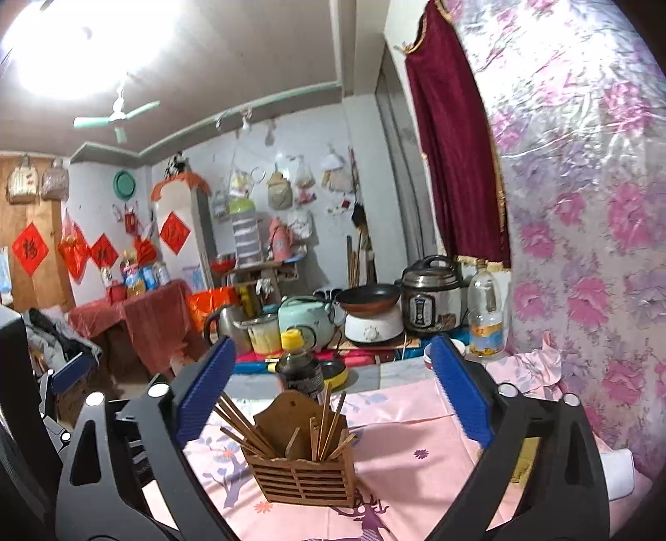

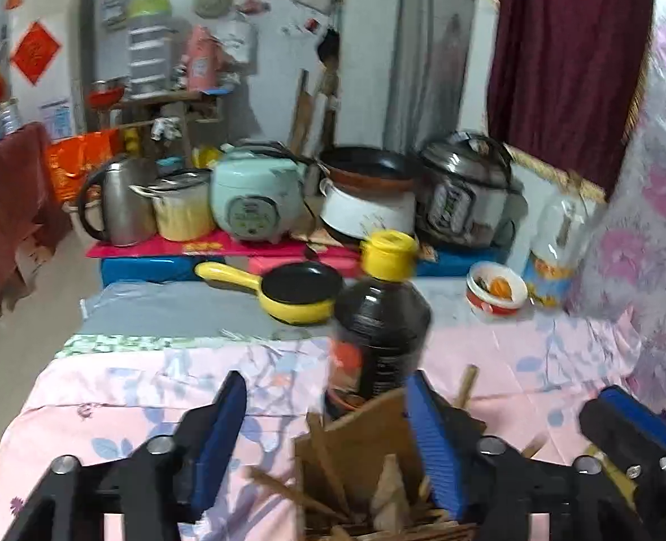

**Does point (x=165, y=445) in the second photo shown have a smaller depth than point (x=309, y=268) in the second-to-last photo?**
yes

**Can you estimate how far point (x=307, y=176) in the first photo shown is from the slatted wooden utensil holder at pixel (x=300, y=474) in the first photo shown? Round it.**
about 2.4 m

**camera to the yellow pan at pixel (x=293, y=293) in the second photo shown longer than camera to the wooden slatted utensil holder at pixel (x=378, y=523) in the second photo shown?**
yes

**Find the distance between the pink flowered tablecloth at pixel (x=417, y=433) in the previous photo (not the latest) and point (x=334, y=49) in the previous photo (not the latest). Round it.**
about 2.1 m

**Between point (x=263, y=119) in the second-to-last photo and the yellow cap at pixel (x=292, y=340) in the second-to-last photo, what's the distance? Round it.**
about 2.6 m

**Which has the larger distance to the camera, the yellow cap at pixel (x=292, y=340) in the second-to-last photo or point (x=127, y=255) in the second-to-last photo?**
point (x=127, y=255) in the second-to-last photo

